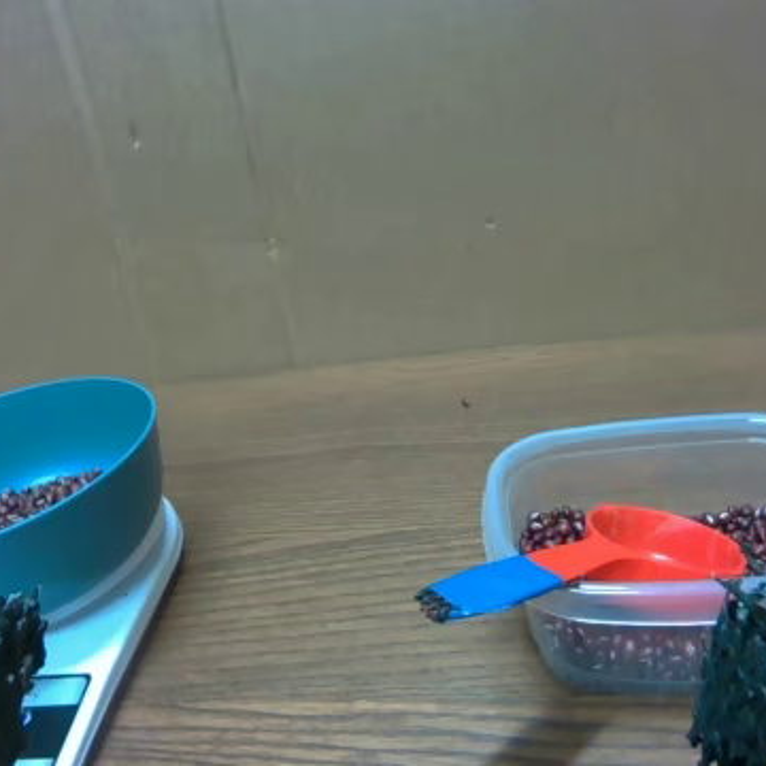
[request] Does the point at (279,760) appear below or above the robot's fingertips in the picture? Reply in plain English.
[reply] In the picture, the point at (279,760) is below the robot's fingertips.
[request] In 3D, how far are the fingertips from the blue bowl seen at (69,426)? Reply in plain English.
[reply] approx 0.383 meters
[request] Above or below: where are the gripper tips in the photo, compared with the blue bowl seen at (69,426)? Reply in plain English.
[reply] In the photo, the gripper tips are below the blue bowl seen at (69,426).
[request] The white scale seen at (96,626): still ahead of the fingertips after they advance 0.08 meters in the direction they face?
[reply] yes
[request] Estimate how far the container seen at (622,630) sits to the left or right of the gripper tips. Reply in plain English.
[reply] 0.091 meters right to line up with the container seen at (622,630).
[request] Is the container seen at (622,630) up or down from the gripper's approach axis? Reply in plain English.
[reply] In the end effector's frame, pointing straight at the container seen at (622,630) requires the gripper to move down.
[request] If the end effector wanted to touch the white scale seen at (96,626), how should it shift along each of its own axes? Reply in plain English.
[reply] The hand-frame displacement from the fingertips to the white scale seen at (96,626) is 0.140 meters left, 0.182 meters down and 0.186 meters forward.
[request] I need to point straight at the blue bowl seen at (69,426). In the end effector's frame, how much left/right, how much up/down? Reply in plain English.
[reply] To center the blue bowl seen at (69,426) on the tool axis, the gripper moves 0.193 meters left and 0.132 meters down.
